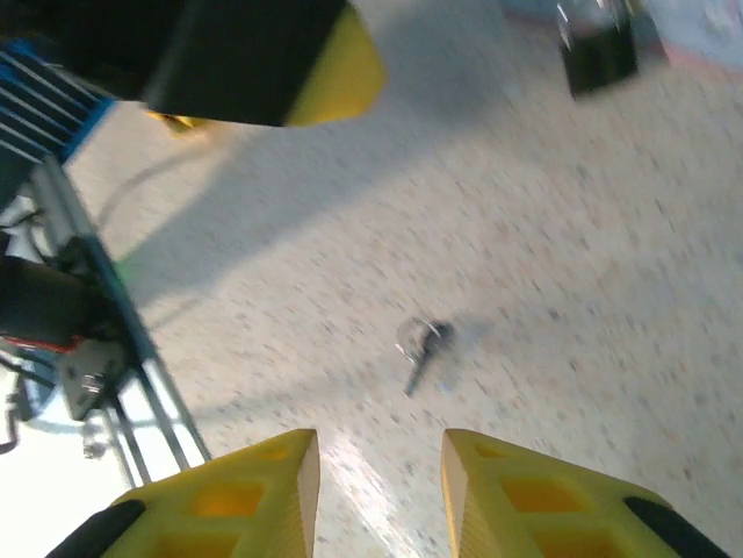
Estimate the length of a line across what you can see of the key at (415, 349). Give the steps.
Actual span ≈ 2.3 cm
Edges: (396, 335), (430, 360)
Span in pixels = √((430 - 396)² + (360 - 335)²) = 42 px
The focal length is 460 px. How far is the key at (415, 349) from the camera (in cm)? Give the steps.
Distance = focal length × actual span / span in pixels = 460 × 2.3 / 42 = 25.2 cm
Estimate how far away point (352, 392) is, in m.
0.242
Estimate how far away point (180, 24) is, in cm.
10.9
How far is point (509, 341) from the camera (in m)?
0.212
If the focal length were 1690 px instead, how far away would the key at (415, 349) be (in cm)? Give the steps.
Distance = focal length × actual span / span in pixels = 1690 × 2.3 / 42 = 92.5 cm
